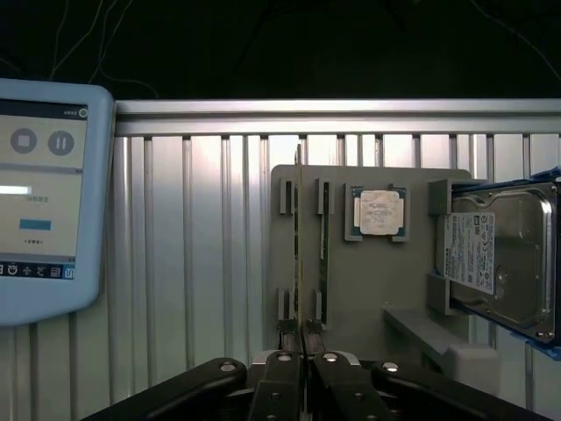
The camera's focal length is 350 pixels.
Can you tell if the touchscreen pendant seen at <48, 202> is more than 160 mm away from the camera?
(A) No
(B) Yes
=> B
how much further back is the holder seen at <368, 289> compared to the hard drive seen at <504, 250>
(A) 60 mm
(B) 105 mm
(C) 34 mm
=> B
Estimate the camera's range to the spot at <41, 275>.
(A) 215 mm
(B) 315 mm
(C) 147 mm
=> B
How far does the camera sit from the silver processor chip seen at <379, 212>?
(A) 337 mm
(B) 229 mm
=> A
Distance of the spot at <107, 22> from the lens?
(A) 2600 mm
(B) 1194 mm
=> B
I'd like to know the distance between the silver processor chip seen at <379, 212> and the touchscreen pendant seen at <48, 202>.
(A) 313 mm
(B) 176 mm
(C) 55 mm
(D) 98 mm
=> A
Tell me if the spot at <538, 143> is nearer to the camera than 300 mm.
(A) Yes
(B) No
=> B
